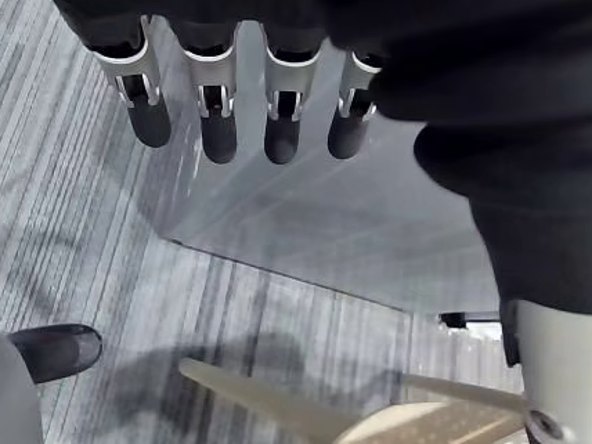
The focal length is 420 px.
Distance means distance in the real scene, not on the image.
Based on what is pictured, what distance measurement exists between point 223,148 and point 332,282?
0.496 meters

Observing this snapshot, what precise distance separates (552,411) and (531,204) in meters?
0.042

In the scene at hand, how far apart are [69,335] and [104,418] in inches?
4.77

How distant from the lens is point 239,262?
630 mm

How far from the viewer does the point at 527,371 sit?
0.250 feet

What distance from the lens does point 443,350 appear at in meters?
0.766

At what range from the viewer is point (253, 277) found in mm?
643

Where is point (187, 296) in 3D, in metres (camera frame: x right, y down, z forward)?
(-0.155, 0.105, 0.598)

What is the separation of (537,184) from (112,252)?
589 mm

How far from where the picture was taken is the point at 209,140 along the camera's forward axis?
6.50 inches

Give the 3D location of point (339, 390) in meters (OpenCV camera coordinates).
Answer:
(0.068, 0.266, 0.667)

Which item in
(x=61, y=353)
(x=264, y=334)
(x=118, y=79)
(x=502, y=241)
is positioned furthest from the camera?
(x=264, y=334)

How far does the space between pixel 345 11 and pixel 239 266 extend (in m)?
0.597

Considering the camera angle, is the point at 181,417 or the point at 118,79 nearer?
the point at 118,79

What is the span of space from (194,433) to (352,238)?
0.354 m

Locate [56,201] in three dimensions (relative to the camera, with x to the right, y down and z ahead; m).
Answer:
(-0.315, -0.028, 0.555)

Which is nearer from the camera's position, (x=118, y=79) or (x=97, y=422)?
(x=118, y=79)

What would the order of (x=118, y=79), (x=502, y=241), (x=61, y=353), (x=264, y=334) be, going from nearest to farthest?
(x=502, y=241), (x=118, y=79), (x=61, y=353), (x=264, y=334)

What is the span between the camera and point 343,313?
0.696m

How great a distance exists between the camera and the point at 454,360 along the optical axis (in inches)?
30.40

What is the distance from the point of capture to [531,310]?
0.217 ft

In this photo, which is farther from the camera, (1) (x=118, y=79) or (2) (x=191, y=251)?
(2) (x=191, y=251)

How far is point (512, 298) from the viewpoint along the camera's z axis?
69 millimetres
